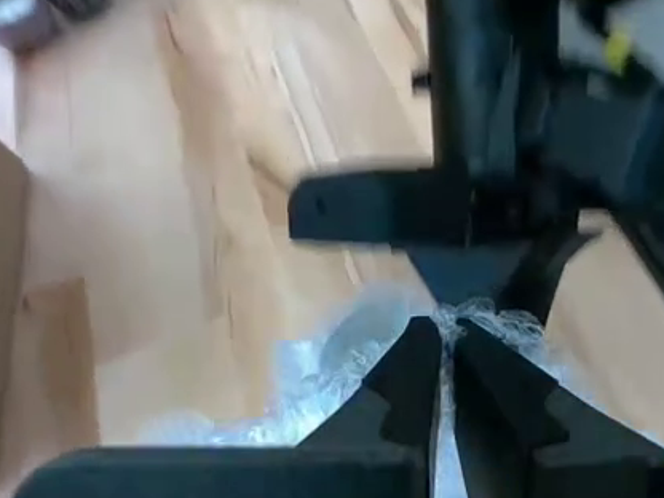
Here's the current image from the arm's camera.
| distance from camera to the surface at (64, 412) | 35.9 cm |
| line length the surface at (203, 195) to the surface at (94, 11) | 26.8 cm |
| depth of the surface at (458, 343) | 9.0 cm |
| the surface at (163, 423) vs the surface at (94, 11) closest | the surface at (163, 423) |
| 3D distance between the surface at (458, 343) and the surface at (163, 423) | 30.3 cm |
